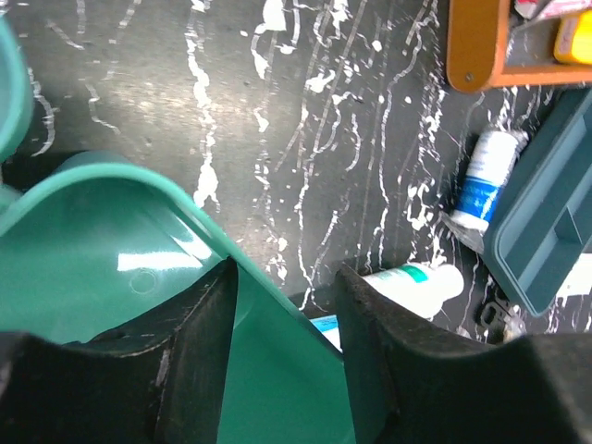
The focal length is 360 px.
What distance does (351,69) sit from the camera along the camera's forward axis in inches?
9.68

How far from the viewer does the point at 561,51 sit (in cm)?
32.9

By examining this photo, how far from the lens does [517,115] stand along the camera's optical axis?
0.343 meters

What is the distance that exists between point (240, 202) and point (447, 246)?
214 millimetres

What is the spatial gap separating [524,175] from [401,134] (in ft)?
0.487

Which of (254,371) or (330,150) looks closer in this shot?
(254,371)

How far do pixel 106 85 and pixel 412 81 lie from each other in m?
0.210

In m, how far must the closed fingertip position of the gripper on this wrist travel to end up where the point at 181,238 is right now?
0.093

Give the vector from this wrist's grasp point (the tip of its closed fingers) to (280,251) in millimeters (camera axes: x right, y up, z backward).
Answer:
(-4, 0, -105)

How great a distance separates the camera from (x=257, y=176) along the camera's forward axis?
9.14 inches

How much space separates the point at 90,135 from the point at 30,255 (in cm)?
6.7

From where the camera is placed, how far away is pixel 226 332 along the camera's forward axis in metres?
0.126

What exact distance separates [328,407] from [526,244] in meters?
0.319

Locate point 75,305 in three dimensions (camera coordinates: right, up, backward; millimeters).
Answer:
(-116, -44, -195)

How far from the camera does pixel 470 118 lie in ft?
1.026

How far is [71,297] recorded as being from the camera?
0.635 ft

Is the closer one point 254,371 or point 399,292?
point 254,371

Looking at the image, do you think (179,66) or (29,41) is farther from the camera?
(179,66)

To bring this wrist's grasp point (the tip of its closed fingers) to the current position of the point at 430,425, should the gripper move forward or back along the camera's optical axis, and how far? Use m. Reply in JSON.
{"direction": "back", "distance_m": 0.093}

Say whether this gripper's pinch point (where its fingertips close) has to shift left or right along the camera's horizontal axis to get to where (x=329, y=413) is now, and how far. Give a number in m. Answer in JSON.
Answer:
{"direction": "right", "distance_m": 0.020}

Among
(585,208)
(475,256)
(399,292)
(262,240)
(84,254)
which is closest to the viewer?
(84,254)

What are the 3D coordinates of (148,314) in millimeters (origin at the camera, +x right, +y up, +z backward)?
(-36, -23, -92)

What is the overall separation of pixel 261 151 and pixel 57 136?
0.360ft

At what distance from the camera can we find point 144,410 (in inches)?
2.38

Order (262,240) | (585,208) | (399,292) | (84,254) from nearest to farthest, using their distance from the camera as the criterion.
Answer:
(84,254)
(262,240)
(399,292)
(585,208)

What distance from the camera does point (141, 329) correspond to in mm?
79

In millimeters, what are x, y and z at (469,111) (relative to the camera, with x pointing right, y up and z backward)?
(156, 98, -310)
